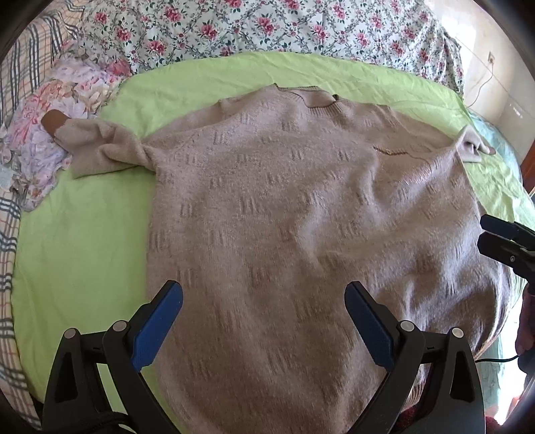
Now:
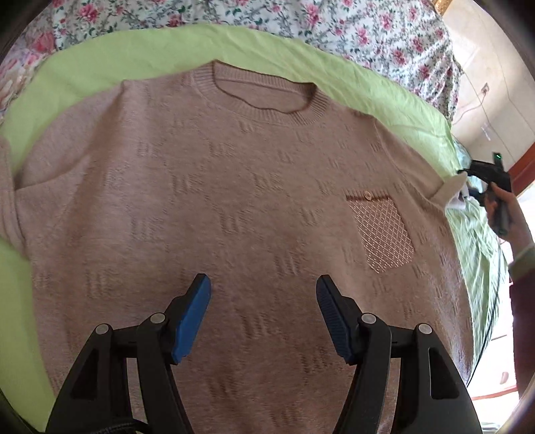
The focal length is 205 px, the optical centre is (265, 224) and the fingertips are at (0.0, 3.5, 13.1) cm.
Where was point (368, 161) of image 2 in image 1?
[388, 133]
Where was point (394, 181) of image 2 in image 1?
[410, 143]
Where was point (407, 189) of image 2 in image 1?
[421, 149]
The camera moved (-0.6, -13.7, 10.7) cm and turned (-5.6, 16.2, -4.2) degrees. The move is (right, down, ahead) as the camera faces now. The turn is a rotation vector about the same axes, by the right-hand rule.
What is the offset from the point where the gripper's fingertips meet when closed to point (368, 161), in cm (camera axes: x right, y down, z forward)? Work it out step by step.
Same point in image 1: (388, 133)
Lens distortion: too large to triangulate
Depth by eye: about 25.9 cm
Right of the camera: about 14.8 cm
Down from the camera: about -9.0 cm
Offset = (right, down, depth) - fingertips = (14.8, -9.0, 25.9) - (0.0, 3.5, 13.1) = (14.8, -12.5, 12.8) cm
Would the fingertips close on that exact spot? no
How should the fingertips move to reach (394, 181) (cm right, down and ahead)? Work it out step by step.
Same point in image 1: (410, 143)
Lens distortion: too large to triangulate
Depth by eye: about 25.9 cm
Right of the camera: about 19.4 cm
Down from the camera: about -6.5 cm
Offset = (right, down, depth) - fingertips = (19.4, -6.5, 25.9) - (0.0, 3.5, 13.1) = (19.4, -10.0, 12.8) cm
Would the fingertips close on that exact spot? no
